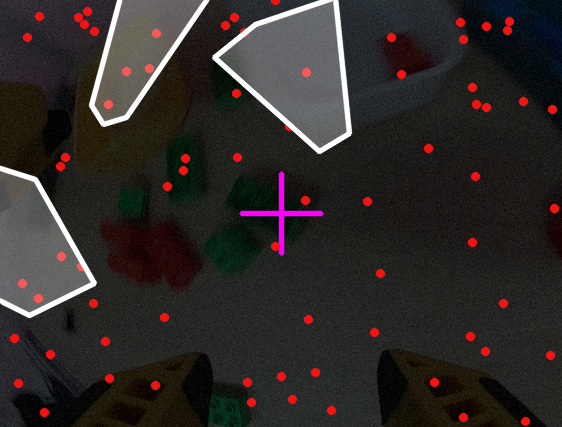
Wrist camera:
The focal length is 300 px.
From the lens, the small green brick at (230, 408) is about 21.5 cm away.
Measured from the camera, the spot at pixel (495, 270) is 17.8 cm away.
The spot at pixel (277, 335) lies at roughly 22.9 cm from the camera.
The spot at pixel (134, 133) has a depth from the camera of 24.8 cm.
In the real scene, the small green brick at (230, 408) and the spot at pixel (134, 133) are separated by 27.0 cm, point to point.
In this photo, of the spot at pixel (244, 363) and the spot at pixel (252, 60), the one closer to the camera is the spot at pixel (252, 60).
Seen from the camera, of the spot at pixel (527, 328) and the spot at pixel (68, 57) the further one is the spot at pixel (68, 57).
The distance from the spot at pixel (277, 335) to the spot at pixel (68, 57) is 84.1 cm.
